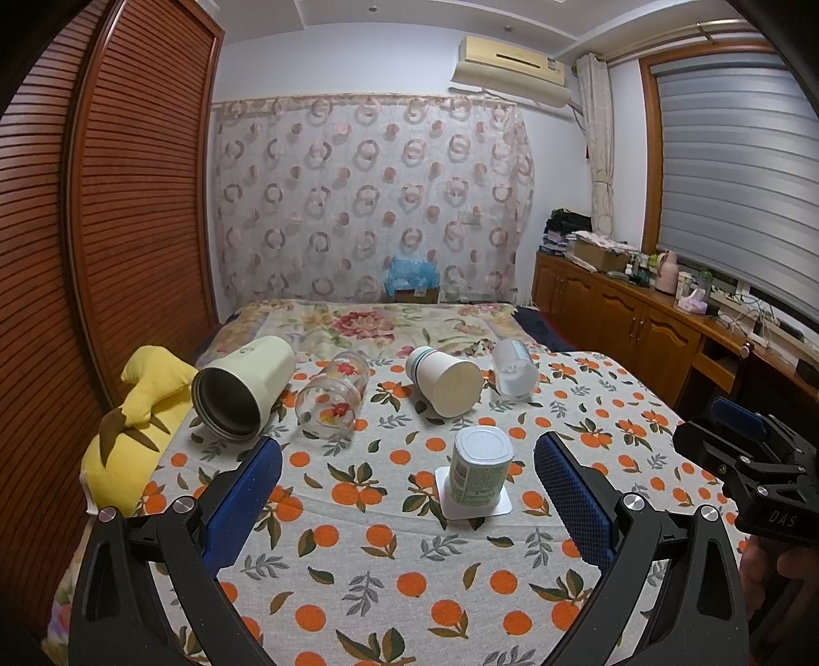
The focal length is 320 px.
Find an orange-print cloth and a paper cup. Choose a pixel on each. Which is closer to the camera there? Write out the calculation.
Orange-print cloth: pixel (351, 569), depth ≈ 18.8 cm
Paper cup: pixel (450, 382), depth ≈ 34.5 cm
Compare the depths: 18.8 < 34.5
Closer: orange-print cloth
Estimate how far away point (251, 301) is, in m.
2.131
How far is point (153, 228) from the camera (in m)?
0.708
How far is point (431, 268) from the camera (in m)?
2.161
